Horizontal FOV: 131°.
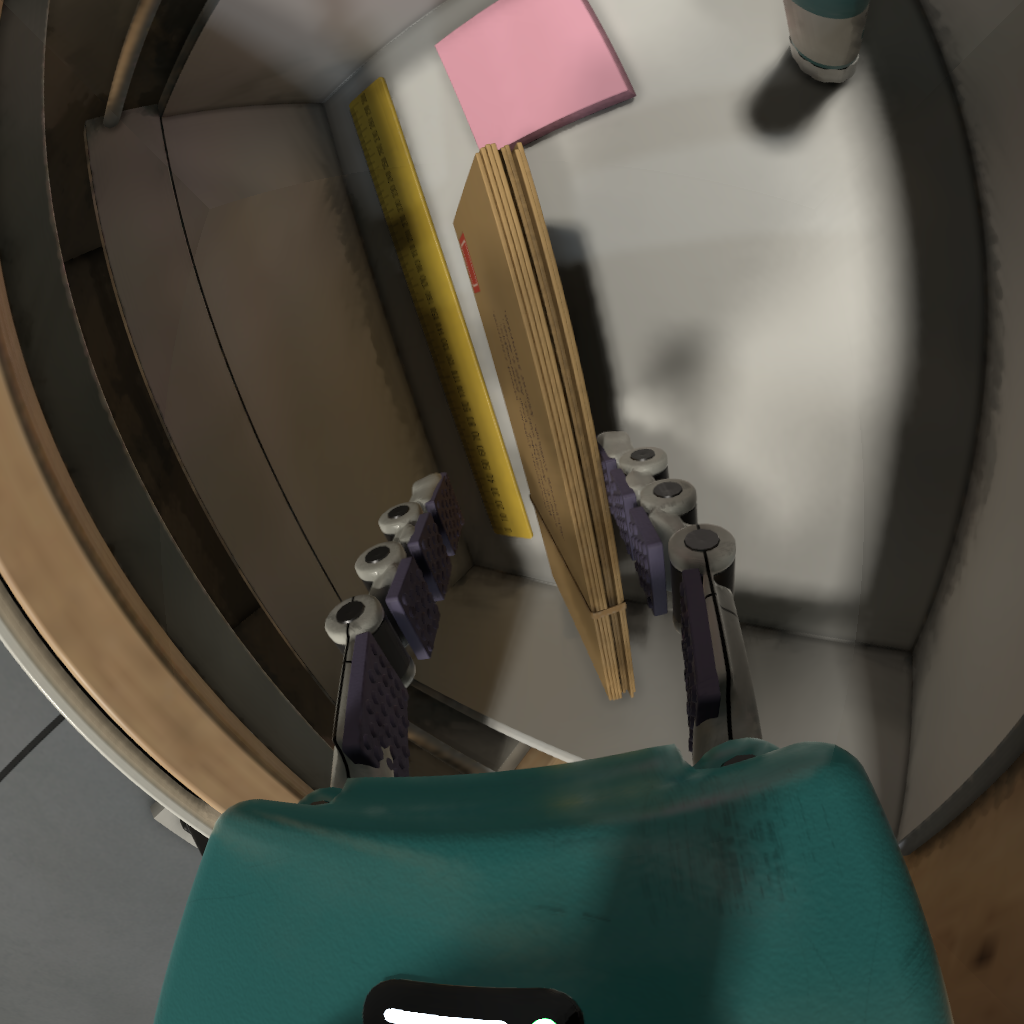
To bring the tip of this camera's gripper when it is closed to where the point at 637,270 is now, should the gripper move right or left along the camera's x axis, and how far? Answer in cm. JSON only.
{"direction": "right", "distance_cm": 4.9}

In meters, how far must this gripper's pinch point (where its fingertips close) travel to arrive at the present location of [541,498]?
0.07

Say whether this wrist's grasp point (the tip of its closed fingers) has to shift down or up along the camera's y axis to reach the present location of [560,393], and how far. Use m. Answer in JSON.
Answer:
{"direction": "up", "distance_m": 0.032}

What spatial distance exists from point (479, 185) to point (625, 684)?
0.21 m

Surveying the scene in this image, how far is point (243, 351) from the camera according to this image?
0.20 meters

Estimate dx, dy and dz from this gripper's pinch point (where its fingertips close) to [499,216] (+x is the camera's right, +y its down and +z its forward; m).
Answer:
(-0.008, -0.077, -0.046)

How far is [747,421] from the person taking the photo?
0.17 metres

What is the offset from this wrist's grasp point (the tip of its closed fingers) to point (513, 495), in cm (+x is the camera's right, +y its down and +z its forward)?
(-0.4, -0.8, 13.6)

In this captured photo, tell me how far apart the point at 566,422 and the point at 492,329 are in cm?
8.1

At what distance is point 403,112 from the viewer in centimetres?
17.2

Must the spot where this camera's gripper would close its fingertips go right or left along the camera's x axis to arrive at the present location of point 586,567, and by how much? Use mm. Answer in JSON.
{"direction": "right", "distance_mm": 22}

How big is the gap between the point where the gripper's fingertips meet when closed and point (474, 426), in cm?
13.5

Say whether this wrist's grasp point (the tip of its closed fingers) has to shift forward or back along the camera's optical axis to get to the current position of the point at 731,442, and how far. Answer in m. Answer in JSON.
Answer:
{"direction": "forward", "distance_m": 0.036}

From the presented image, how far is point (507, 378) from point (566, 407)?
73mm

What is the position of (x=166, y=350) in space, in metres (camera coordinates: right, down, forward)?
(-0.170, -0.079, 0.164)

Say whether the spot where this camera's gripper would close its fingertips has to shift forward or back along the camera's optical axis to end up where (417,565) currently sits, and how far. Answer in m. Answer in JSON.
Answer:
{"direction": "back", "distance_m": 0.031}

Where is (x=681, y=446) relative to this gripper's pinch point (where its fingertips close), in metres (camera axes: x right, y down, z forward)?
(0.076, -0.028, 0.052)

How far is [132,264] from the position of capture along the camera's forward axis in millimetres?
138

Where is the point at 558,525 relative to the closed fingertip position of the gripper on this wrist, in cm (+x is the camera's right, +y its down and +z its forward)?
(1.5, 0.8, 3.7)

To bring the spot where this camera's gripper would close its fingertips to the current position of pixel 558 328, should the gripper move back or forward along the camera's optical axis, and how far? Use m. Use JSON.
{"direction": "back", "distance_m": 0.028}
